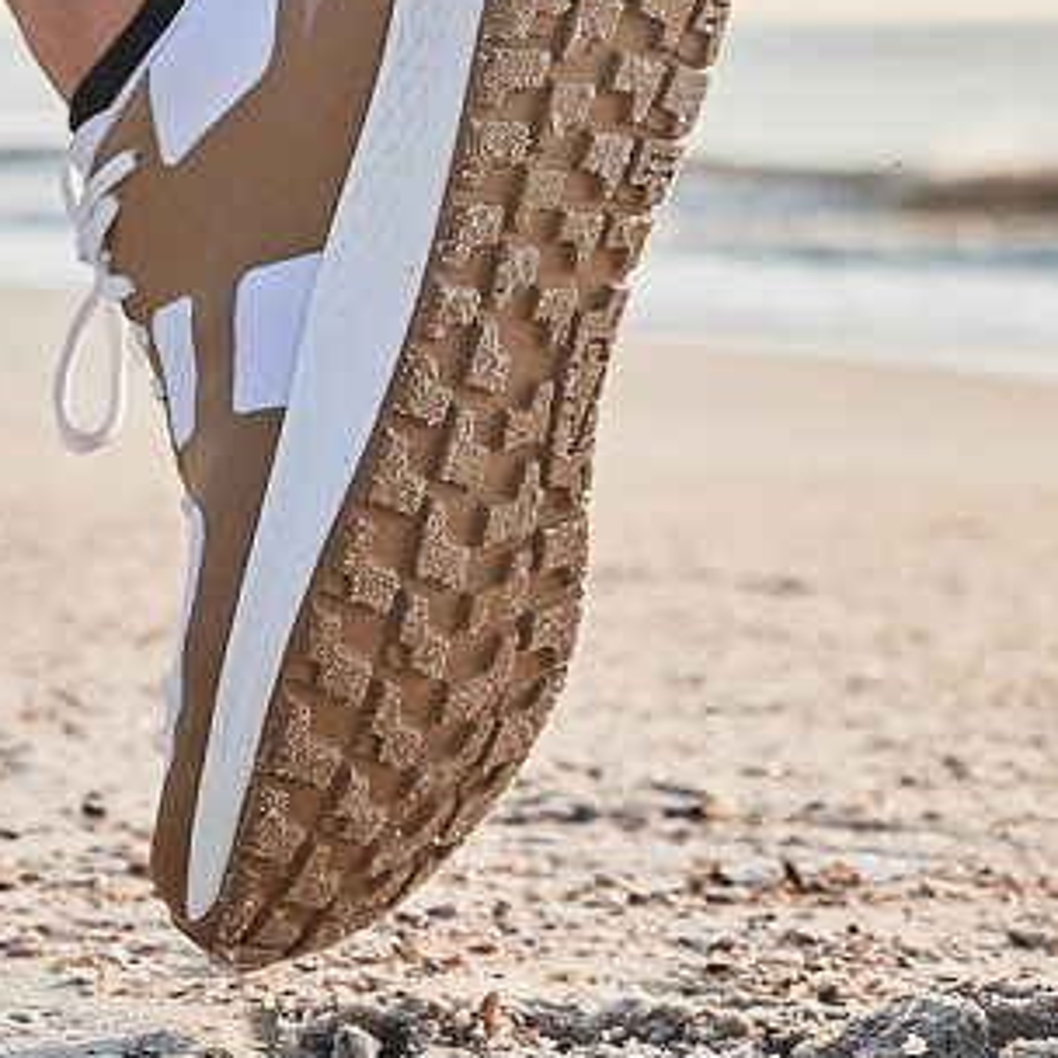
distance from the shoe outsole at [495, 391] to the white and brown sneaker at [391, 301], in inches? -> approx 1.2 in
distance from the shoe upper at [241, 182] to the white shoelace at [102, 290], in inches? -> approx 3.1 in
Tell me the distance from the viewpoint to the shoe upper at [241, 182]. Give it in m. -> Its depth is about 1.084 m.
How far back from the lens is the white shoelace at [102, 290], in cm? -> It's 115.0 cm away.
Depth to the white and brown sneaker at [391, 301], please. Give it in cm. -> It's about 105.0 cm away.
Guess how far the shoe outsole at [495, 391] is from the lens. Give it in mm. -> That's 1052 mm.
